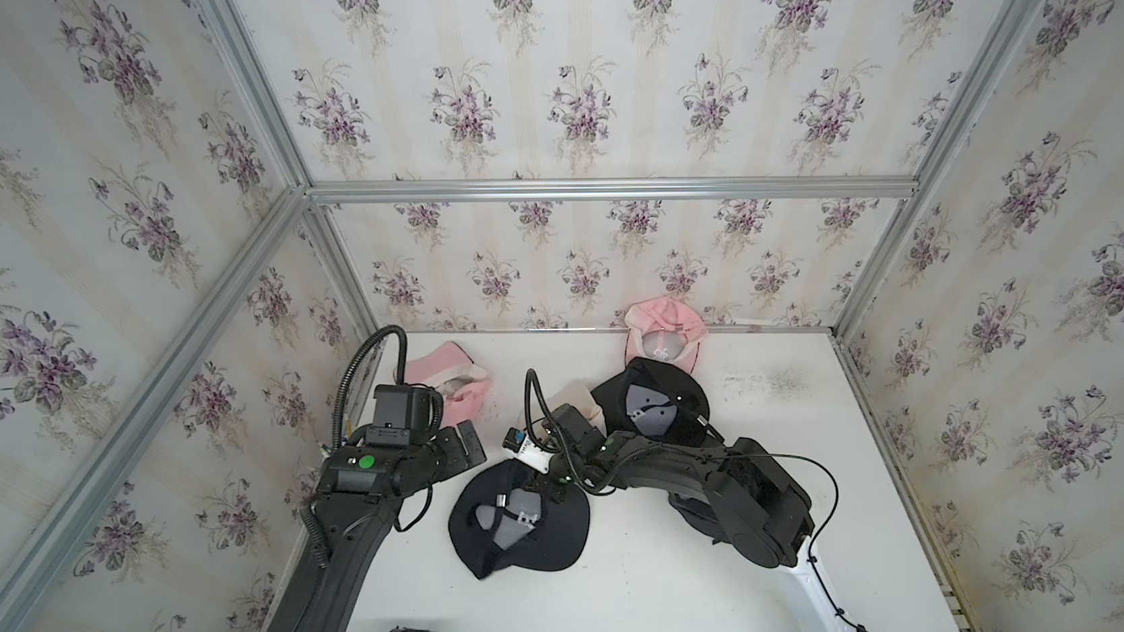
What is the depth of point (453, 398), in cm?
101.1
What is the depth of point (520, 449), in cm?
82.9
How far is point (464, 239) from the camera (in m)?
1.09
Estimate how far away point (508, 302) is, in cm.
122.2
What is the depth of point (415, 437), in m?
0.59
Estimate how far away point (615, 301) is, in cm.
122.6
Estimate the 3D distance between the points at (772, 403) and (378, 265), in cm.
95.2
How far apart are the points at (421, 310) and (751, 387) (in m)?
0.82
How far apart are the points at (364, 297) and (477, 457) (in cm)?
68.8
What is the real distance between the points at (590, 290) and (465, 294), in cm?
30.4
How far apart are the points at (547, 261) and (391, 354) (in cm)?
44.1
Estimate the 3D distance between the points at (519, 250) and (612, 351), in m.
0.33
